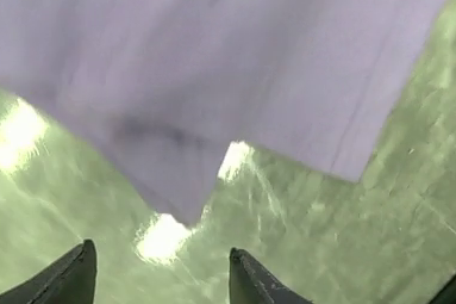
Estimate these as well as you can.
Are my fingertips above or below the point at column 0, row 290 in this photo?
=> above
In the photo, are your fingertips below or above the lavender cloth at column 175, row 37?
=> below
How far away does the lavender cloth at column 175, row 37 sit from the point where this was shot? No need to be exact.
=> 9 inches
